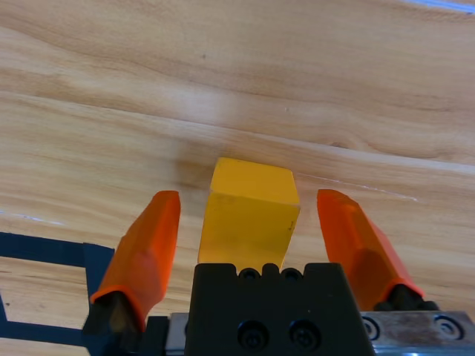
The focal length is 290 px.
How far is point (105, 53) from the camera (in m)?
0.132
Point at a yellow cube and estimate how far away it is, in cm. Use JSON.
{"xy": [253, 208], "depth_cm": 11.7}
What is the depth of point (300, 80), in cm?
13.4
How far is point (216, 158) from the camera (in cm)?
15.2
